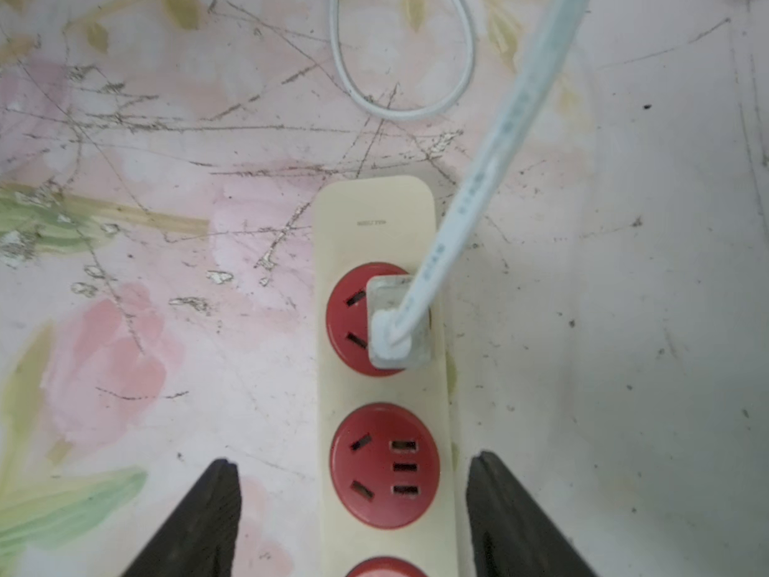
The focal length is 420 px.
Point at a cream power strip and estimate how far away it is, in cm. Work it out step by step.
Pixel: (390, 549)
Edges: (319, 403), (447, 397)
Size in the image = sqrt((447 - 319)^2 + (403 - 397)^2) = 128 px
Real size ≈ 4.5 cm
Distance from the camera = focal length * real size / size in the image = 420 * 4.5 / 128 = 14.8 cm
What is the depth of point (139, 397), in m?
0.19
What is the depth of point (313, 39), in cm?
20.1
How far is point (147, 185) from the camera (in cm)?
20.6
